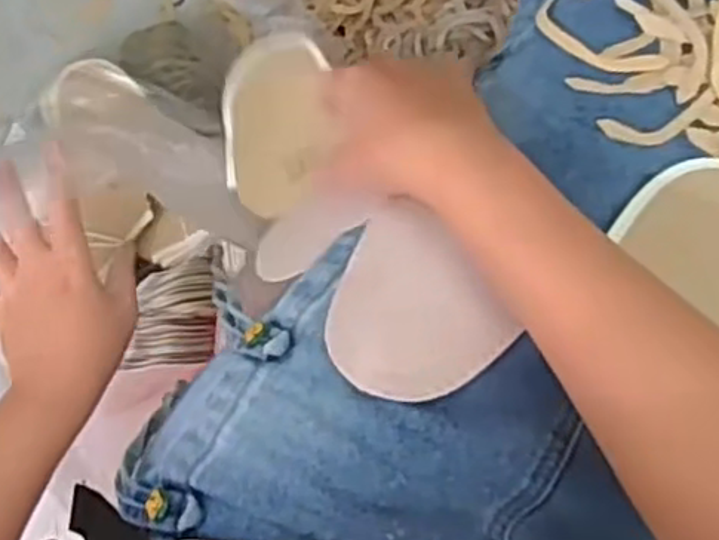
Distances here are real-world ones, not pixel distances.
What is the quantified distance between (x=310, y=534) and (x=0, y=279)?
236 millimetres

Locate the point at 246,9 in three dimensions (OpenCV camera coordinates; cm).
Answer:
(-12.1, -27.8, 95.8)

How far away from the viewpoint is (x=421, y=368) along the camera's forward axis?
43.0 centimetres

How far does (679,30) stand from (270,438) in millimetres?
285

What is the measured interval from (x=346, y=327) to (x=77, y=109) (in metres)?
0.500

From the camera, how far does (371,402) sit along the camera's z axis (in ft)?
1.410

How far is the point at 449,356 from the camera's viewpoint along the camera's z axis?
0.433 metres

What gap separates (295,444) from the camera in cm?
43.0

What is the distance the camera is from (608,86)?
1.561ft

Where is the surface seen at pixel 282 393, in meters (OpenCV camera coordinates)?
(-0.038, 0.057, 0.440)

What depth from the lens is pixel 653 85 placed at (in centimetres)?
47.8

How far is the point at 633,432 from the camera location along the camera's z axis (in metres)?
0.375

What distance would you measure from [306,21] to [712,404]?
0.724m

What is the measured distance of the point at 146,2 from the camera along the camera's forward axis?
980mm

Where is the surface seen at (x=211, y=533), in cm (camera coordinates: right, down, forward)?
(-6.8, 11.7, 42.5)

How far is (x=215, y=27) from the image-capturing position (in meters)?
0.991

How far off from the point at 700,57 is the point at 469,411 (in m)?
0.211
